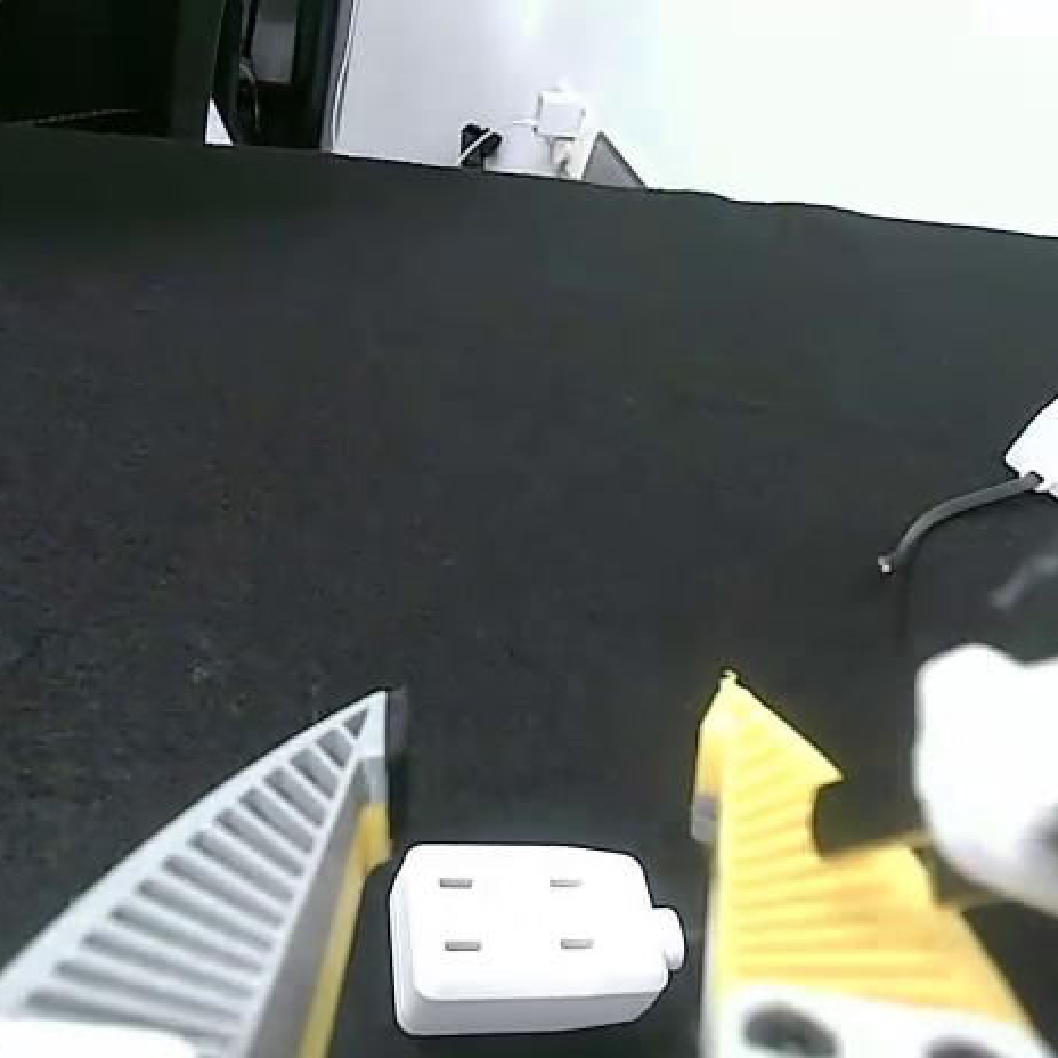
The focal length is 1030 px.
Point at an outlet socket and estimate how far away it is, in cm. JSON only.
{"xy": [534, 938], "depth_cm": 18.8}
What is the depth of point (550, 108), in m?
1.363
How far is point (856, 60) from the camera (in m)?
0.935
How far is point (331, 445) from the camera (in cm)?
30.0
